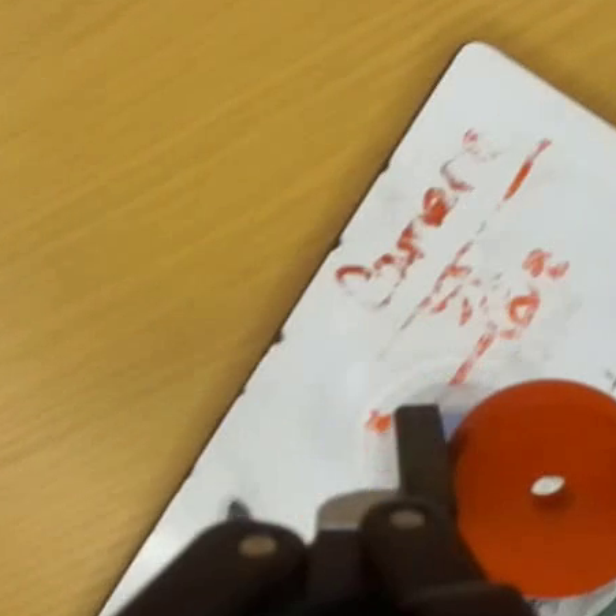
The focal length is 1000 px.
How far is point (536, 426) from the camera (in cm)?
16.3
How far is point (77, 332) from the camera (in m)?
0.303
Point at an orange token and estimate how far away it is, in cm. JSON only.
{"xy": [553, 450], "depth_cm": 16.3}
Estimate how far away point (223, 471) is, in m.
0.318
